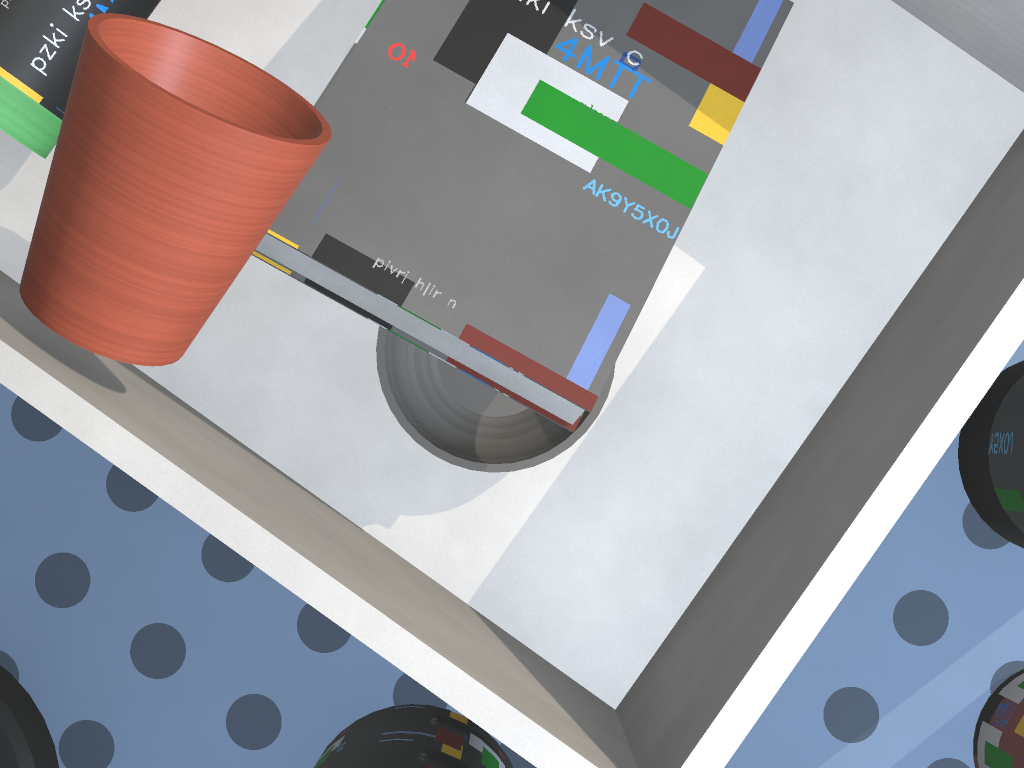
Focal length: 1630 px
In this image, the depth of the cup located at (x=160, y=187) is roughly 45.3 centimeters.
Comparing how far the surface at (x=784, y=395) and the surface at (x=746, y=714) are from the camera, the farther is the surface at (x=784, y=395).
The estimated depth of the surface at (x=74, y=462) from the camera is 61.7 centimeters.
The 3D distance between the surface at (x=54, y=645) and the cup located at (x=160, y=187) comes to 23.5 centimeters.
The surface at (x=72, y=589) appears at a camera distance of 61.5 centimeters.
